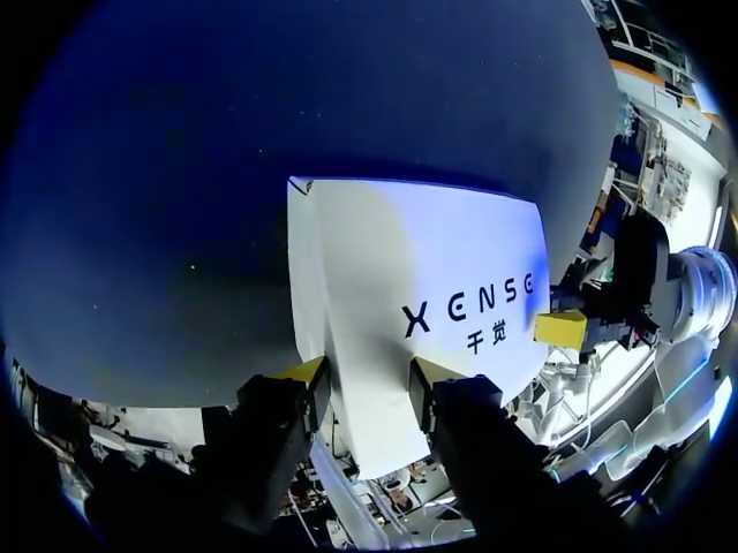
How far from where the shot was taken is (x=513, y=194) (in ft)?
0.707

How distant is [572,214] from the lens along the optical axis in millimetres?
331

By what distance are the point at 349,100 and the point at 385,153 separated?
41 mm

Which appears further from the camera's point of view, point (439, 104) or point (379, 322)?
point (439, 104)

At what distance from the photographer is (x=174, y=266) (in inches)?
4.49

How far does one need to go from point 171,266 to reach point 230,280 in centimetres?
4.2

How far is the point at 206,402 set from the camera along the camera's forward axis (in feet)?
0.626

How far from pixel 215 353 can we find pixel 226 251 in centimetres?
9.7

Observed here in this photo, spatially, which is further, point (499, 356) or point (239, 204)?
point (499, 356)

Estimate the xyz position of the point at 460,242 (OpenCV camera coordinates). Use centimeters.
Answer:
(4.6, -1.4, 11.9)

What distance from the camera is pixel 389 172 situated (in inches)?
5.78

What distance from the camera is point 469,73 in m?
0.122

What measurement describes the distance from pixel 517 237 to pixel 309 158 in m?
0.142

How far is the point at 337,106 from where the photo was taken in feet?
0.360

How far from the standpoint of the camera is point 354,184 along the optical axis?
0.093 metres

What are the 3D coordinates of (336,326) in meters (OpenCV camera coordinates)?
(-0.013, 0.021, 0.090)

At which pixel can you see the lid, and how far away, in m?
(427, 265), 0.108 m

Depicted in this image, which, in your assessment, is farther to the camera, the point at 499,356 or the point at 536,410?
the point at 536,410
